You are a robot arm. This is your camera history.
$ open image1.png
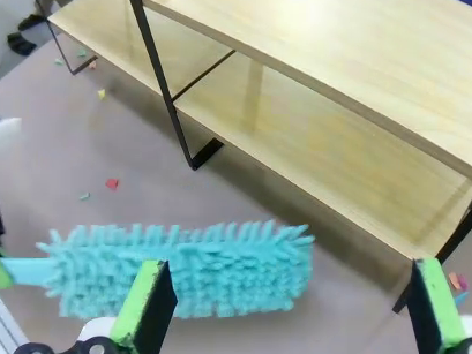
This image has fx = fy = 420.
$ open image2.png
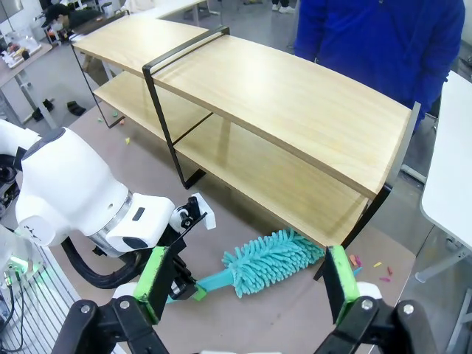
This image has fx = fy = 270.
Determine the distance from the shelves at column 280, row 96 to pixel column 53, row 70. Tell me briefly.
The distance is about 394.0 cm.
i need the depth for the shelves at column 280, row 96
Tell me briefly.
It's about 36.5 cm away.
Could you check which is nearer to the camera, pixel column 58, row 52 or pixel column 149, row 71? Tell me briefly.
Pixel column 149, row 71 is nearer the lens.
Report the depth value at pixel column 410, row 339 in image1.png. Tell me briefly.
Around 50.7 cm.
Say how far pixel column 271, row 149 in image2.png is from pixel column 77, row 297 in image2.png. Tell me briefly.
The distance is about 71.1 cm.
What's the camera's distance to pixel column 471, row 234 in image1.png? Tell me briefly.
57.4 cm.
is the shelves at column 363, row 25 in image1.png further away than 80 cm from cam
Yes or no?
no
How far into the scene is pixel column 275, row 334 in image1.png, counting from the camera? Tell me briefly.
The camera is 54.0 cm from pixel column 275, row 334 in image1.png.
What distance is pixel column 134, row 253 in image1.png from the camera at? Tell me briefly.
Roughly 41.4 cm.
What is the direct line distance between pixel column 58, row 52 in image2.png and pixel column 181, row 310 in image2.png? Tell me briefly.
The distance is about 461.4 cm.
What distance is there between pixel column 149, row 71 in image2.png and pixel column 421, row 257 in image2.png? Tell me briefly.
About 180.9 cm, straight-line.
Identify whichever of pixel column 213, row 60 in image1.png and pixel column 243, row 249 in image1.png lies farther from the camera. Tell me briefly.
Farther: pixel column 213, row 60 in image1.png
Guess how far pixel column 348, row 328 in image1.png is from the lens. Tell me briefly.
53.1 cm from the camera.
